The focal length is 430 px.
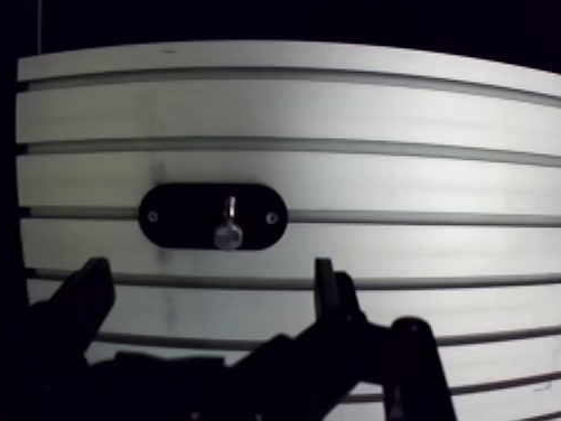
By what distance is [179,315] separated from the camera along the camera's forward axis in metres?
0.309

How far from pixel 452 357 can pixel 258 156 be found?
0.224 m

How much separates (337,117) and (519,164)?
0.150 metres

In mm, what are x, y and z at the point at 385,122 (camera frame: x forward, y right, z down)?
(292, 74, -62)

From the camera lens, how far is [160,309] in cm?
30.8

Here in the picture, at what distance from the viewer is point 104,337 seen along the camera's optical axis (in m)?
0.315

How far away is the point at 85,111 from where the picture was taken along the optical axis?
0.288 meters

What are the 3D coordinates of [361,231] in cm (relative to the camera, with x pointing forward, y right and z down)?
(30.3, 5.7, 1.5)

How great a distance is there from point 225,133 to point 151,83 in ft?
0.216

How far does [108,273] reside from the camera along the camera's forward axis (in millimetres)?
164

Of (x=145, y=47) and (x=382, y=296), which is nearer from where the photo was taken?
(x=145, y=47)

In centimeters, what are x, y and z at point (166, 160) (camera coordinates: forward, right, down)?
(29.4, -8.0, -3.5)

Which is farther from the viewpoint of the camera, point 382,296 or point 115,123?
point 382,296

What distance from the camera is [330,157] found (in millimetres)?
296

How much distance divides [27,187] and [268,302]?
20.9 centimetres

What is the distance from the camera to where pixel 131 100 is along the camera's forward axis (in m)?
0.288

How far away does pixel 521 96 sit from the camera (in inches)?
11.63

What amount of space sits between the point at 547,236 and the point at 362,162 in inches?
6.81

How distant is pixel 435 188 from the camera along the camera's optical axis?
299mm

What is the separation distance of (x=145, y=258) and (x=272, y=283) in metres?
0.096

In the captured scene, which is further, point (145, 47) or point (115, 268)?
point (115, 268)
